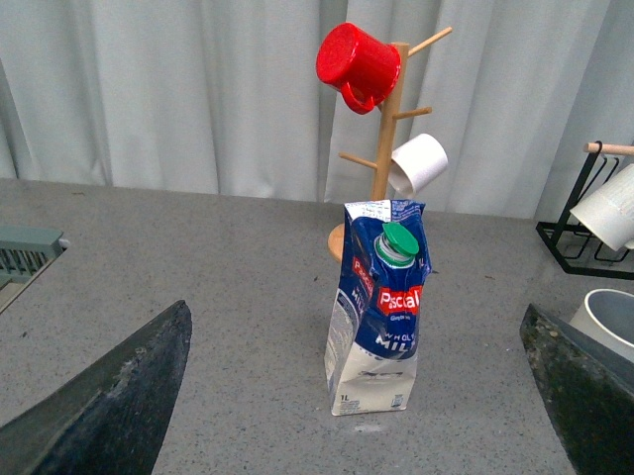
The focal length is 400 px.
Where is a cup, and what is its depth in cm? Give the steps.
Position in the image: (358, 64)
Endpoints: (327, 35), (388, 92)
Apparent size = sqrt((388 - 327)^2 + (92 - 35)^2) = 83 px
Real size: about 9.3 cm
Distance = focal length * real size / apparent size = 400 * 9.3 / 83 = 44.8 cm
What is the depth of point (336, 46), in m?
0.42
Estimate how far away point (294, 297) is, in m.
0.52
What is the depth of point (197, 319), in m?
0.48
